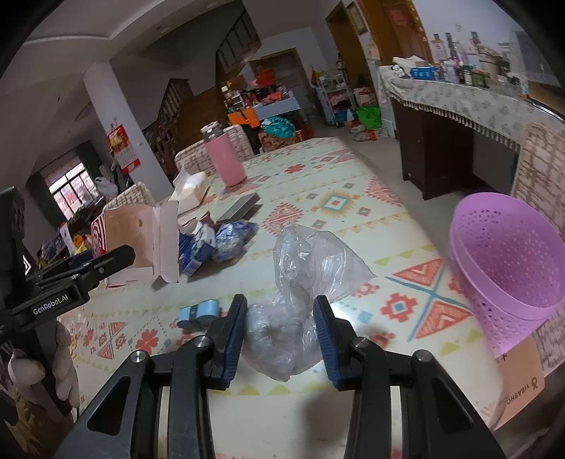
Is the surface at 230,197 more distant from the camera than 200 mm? Yep
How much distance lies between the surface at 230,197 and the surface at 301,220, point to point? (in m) 0.257 m
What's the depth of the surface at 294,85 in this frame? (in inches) 152.0 in
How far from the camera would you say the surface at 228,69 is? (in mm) 3417 mm
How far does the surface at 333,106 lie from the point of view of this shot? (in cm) 322.8 cm
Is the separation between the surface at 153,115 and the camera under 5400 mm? Yep
